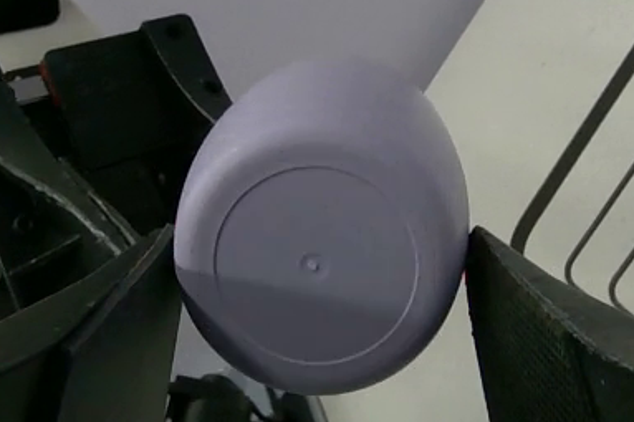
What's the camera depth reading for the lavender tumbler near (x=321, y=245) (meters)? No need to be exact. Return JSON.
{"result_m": 0.12}
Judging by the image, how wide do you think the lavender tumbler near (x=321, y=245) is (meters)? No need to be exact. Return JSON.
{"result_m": 0.05}
